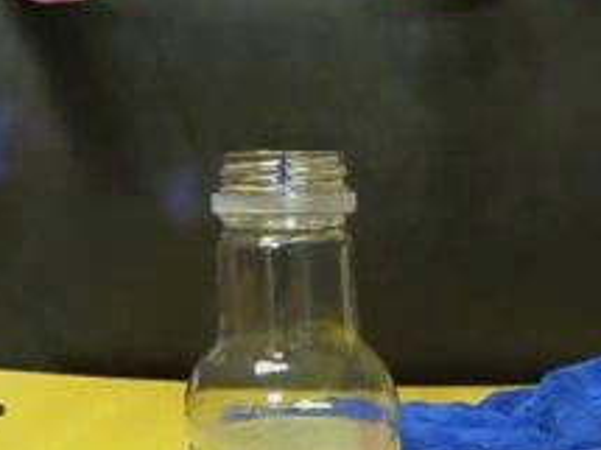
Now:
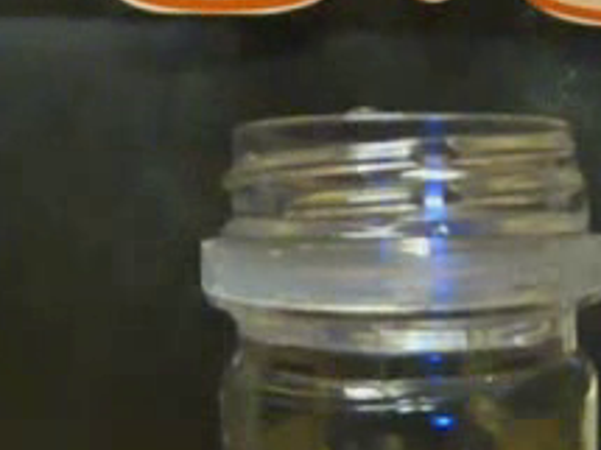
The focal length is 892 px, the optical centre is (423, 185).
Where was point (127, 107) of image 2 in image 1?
[372, 47]
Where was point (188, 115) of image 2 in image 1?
[414, 51]
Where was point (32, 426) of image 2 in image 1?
hidden
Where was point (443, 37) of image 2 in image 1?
out of view
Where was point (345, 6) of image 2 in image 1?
out of view
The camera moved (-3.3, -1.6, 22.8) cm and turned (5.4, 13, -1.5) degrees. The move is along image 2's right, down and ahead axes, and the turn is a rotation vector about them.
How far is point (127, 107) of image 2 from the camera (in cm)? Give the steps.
Match in image 1: (372, 47)
Lens distortion: too large to triangulate
Depth ≈ 44.8 cm
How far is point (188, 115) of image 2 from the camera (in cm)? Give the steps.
Match in image 1: (414, 51)
Lens distortion: too large to triangulate
Depth ≈ 45.6 cm
